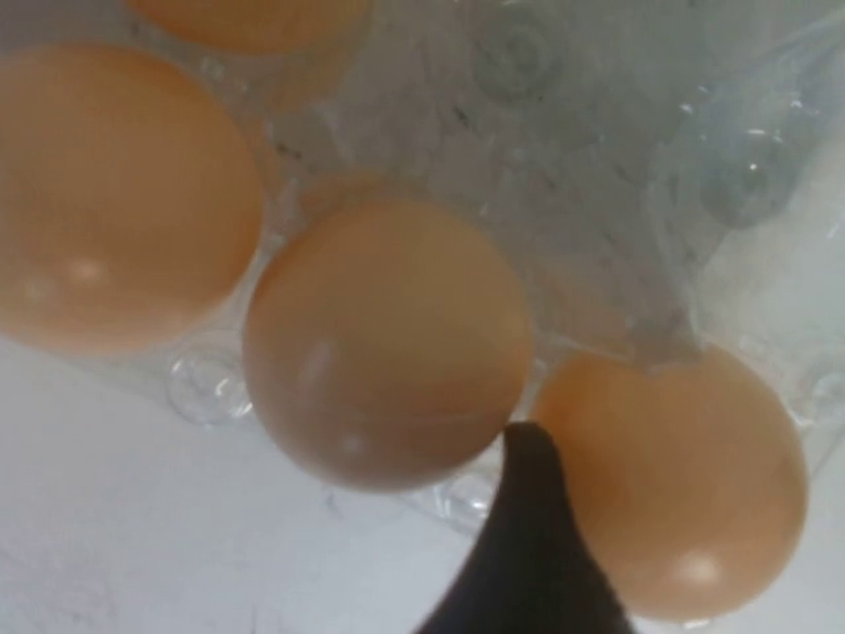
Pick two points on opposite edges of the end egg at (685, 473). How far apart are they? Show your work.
True size ≈ 3.9 cm
Edge pixels: (641, 367), (741, 606)
Apparent size = √((741 − 641)² + (606 − 367)²) = 259 px
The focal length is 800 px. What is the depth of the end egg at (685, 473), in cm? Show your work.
Distance = focal length × true size ÷ apparent size = 800 × 3.9 ÷ 259 = 12.0 cm
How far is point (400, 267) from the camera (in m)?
0.114
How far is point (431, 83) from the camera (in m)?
0.144
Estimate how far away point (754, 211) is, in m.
0.153
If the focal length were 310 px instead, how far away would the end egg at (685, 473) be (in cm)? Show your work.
Distance = focal length × true size ÷ apparent size = 310 × 3.9 ÷ 259 = 4.7 cm
